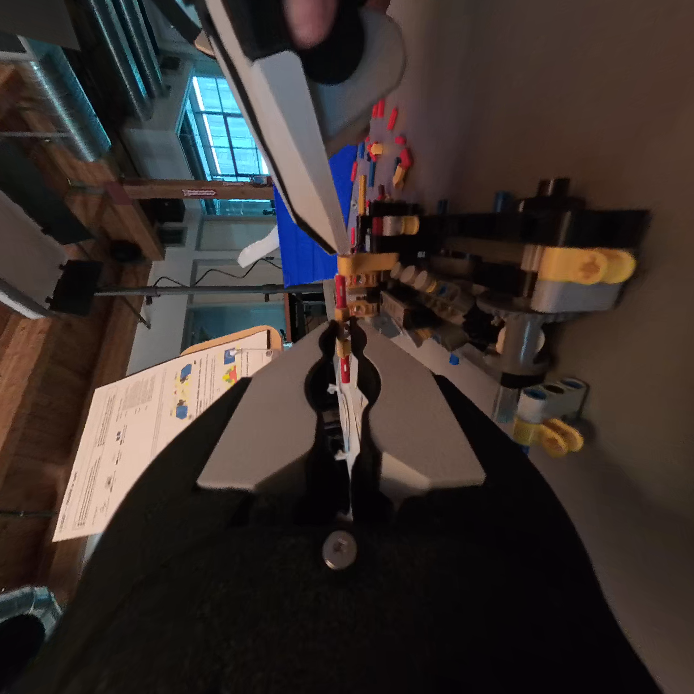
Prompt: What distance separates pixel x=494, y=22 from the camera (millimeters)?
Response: 117

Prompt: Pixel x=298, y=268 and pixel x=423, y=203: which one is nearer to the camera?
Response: pixel x=423, y=203

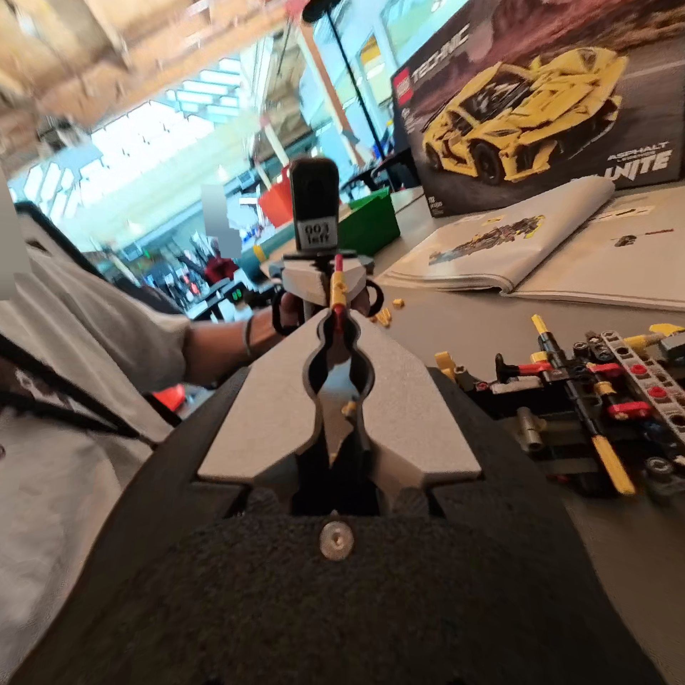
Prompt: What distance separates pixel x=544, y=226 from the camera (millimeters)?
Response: 321

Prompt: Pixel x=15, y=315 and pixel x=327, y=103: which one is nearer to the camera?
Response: pixel x=15, y=315

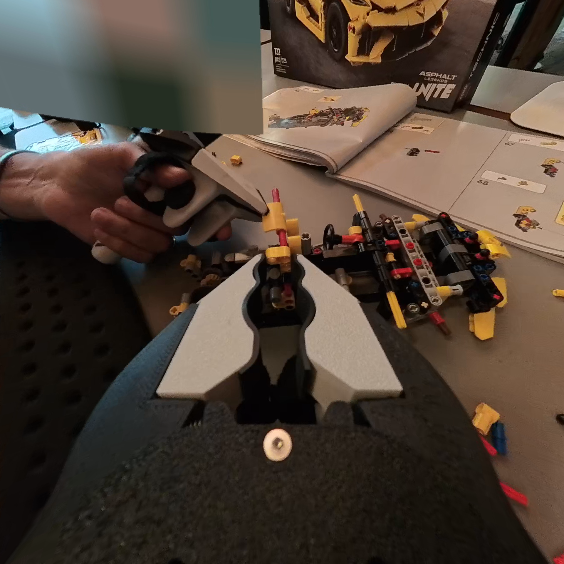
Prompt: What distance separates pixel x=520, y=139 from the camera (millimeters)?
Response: 283

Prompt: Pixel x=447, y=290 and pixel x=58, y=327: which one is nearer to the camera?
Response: pixel x=447, y=290

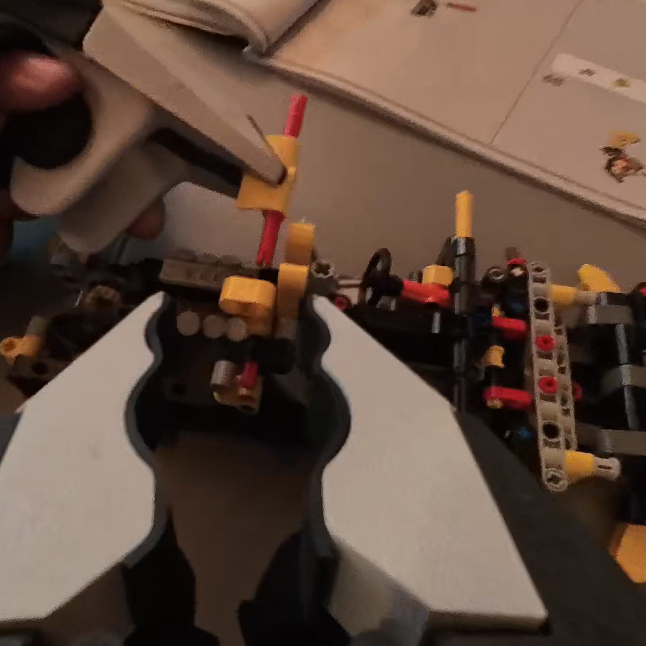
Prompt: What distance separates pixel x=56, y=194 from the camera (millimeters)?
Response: 151

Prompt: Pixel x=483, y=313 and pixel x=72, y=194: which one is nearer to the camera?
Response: pixel x=72, y=194

